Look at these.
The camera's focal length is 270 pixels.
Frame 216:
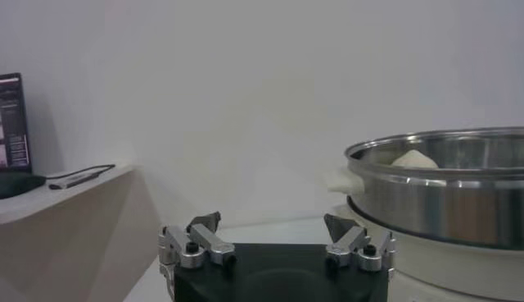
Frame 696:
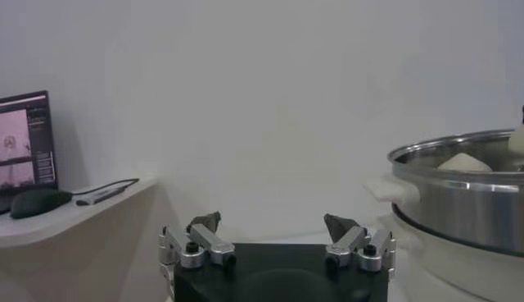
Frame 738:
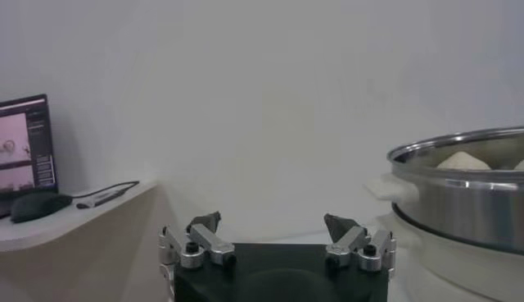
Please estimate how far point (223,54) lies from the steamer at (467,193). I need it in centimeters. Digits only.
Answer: 57.9
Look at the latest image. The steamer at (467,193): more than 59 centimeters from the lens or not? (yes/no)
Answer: No.
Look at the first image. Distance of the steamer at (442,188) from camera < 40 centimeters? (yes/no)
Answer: Yes.
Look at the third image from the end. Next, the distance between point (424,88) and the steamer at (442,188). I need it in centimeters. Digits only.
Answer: 49.3
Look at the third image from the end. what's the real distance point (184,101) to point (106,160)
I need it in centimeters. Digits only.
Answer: 27.4
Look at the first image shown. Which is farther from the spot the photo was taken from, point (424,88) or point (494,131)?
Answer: point (424,88)
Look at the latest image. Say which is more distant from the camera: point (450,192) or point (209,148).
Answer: point (209,148)
